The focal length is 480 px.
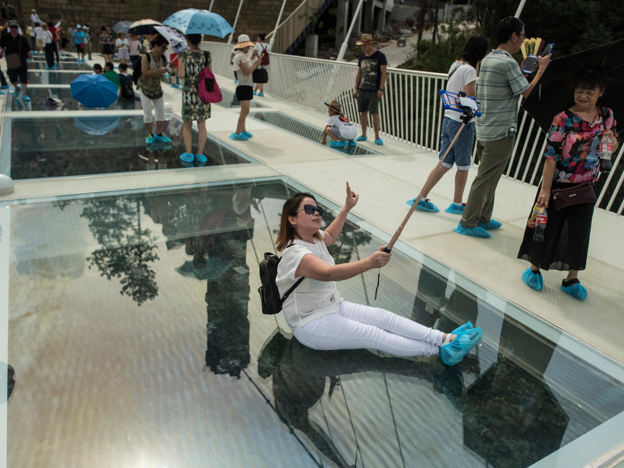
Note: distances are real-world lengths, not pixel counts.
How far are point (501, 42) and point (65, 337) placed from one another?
13.6 ft

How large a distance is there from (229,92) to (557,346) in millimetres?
12154

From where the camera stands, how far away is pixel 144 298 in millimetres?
3268

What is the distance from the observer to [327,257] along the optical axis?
2865 mm

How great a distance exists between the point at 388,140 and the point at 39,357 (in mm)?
7283

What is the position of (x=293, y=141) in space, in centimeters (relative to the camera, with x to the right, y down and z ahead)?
(-32, -160, 820)

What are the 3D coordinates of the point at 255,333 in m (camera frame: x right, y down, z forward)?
(-0.36, 0.63, 3.01)

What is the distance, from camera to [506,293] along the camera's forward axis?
365cm

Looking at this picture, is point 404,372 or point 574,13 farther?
point 574,13

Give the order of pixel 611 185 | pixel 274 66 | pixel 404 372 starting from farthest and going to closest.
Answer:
pixel 611 185, pixel 274 66, pixel 404 372

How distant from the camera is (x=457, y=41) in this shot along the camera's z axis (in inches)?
875

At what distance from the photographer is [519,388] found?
266 centimetres

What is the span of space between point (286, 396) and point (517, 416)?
3.92 ft

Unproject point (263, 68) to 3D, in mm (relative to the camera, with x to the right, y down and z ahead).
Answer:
(-913, -3123, 8984)

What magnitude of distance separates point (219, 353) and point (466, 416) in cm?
140

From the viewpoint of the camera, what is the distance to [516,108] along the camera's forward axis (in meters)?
4.45

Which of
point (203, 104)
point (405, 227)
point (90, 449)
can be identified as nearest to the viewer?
point (90, 449)

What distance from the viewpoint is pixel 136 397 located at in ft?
7.86

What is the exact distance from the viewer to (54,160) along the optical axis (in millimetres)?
6090

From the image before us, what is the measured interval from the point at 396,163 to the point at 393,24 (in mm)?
34888

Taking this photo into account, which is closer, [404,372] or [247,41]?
[404,372]

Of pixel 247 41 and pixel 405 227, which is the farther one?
pixel 247 41

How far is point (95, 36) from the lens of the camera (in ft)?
101
